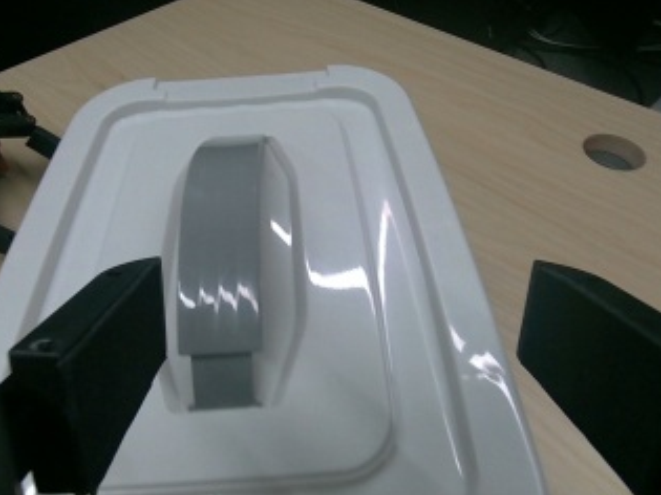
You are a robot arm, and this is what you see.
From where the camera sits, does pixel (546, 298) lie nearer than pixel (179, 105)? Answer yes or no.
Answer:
yes
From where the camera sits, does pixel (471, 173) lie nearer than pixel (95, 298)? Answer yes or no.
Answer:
no
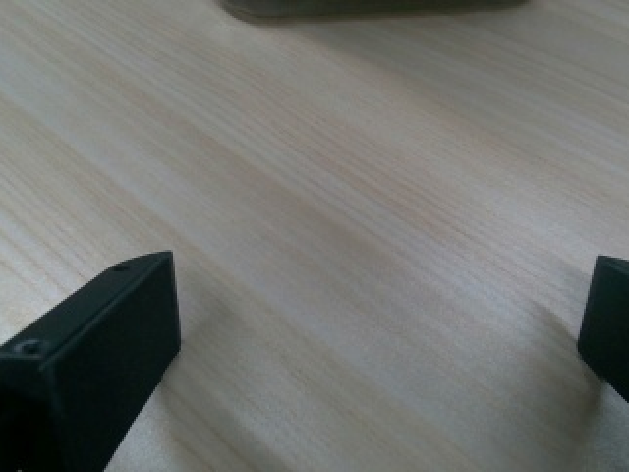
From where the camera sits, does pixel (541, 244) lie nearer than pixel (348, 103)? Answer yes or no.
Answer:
yes
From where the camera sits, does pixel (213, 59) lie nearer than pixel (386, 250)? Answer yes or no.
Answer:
no
